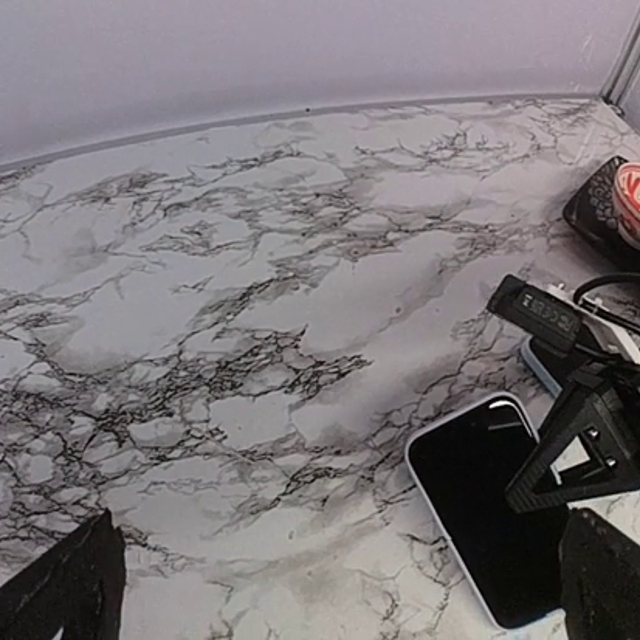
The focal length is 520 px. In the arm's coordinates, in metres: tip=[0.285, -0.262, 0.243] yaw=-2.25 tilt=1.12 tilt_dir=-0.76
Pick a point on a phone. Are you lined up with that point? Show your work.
Phone: pixel (462, 461)
Where the gripper would land if lowered vertically: (288, 610)
Offset right in the image: about 0.116 m
Offset up in the image: about 0.097 m
Image right, in the arm's axes = (cos(yaw), sin(yaw)) = (cos(-2.25), sin(-2.25)) = (-0.628, -0.778)
Image up, in the arm's axes = (-sin(yaw), cos(yaw)) = (0.778, -0.628)
Move = offset right * image right + offset up * image up = 0.116 * (-0.628, -0.778) + 0.097 * (0.778, -0.628) = (0.003, -0.151) m
New position = tip + move = (0.285, -0.262) + (0.003, -0.151) = (0.288, -0.413) m
Distance to move = sqrt(0.003^2 + (-0.151)^2) = 0.151 m
Lined up (within 0.02 m)? 0.151 >= 0.02, so no
